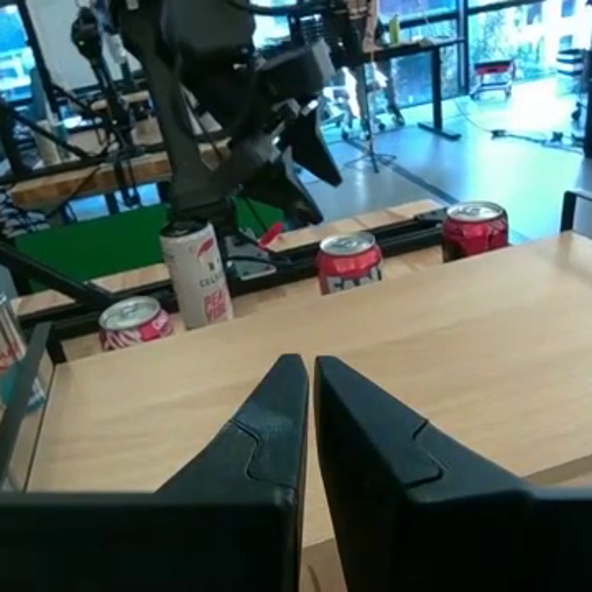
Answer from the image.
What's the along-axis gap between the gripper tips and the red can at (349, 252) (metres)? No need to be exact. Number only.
0.41

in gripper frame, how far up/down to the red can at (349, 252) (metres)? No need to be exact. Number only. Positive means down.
+0.09

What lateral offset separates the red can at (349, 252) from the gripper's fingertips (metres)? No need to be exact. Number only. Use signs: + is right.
+0.07

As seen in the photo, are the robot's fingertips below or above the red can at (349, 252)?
below

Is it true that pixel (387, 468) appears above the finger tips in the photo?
no

